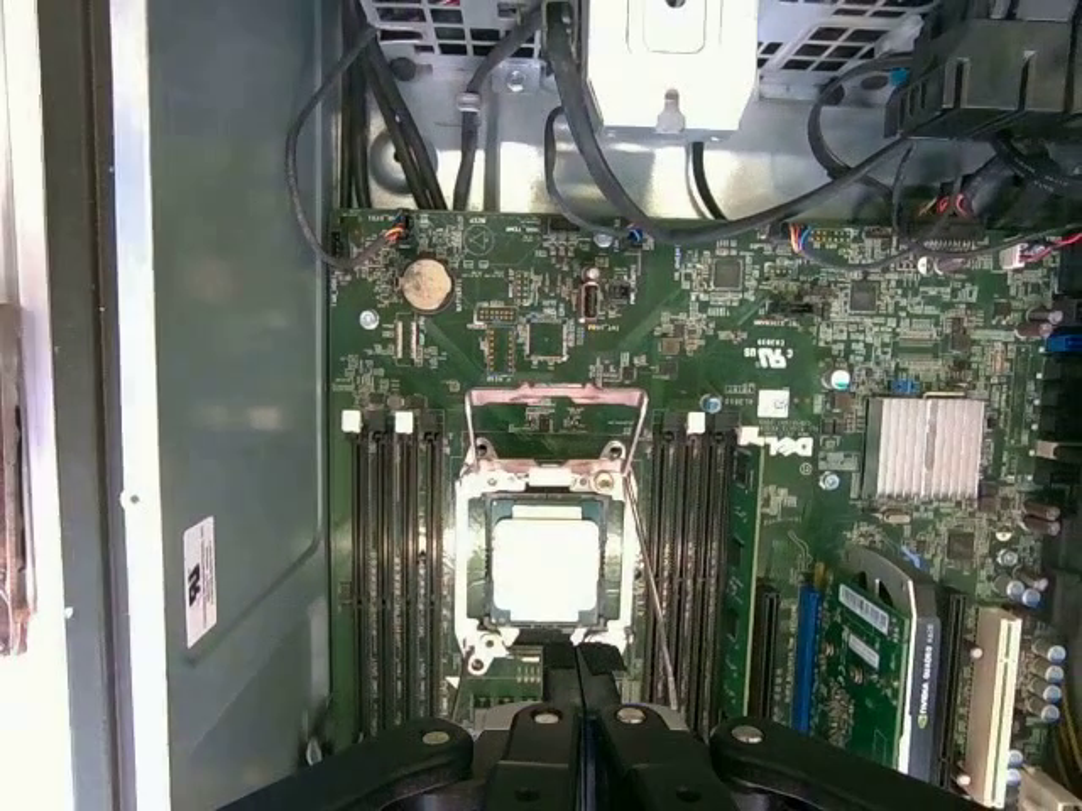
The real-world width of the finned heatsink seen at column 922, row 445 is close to 1.9 in.
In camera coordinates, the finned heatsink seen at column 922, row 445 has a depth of 11.0 in.
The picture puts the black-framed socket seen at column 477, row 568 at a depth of 11.2 in.
